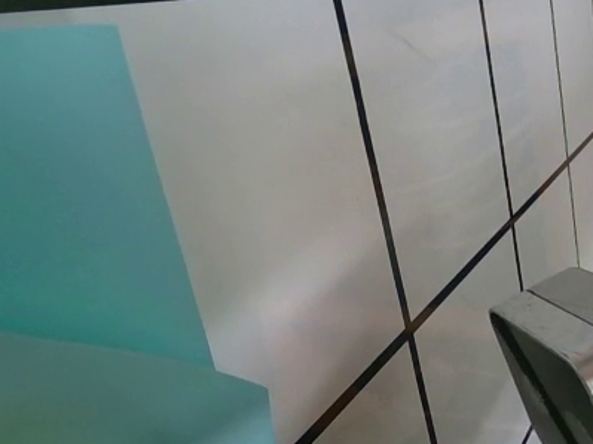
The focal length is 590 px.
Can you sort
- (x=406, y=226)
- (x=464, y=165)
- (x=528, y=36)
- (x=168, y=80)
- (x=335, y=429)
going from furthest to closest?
(x=528, y=36)
(x=464, y=165)
(x=406, y=226)
(x=335, y=429)
(x=168, y=80)

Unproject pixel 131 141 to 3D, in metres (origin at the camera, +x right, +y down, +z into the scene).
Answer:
(-0.028, -0.013, 0.105)

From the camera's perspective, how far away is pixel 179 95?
0.374 ft

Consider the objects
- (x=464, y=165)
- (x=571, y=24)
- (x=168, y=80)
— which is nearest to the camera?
(x=168, y=80)

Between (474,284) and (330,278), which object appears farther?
(474,284)

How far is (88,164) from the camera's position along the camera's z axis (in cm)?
9.8

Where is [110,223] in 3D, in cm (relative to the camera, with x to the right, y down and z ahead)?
(-3.0, 0.0, 9.9)

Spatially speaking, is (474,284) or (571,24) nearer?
(474,284)

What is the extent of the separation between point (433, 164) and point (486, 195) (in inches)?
1.85

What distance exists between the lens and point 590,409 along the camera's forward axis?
9.6 cm

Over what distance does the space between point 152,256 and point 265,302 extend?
3.1 cm

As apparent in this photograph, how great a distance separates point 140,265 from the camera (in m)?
0.103

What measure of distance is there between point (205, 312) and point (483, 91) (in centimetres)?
16.0

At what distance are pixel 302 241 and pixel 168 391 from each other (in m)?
0.052

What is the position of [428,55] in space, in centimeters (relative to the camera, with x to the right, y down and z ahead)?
(4.3, -5.4, 19.3)

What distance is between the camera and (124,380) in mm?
94

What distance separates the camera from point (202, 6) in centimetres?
12.0

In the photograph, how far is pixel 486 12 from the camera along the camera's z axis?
0.766 ft

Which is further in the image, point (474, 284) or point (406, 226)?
point (474, 284)

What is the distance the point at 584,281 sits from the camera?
119mm

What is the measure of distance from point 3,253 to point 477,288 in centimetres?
17.3

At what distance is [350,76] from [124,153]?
74 millimetres

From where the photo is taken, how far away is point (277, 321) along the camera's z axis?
13.1cm
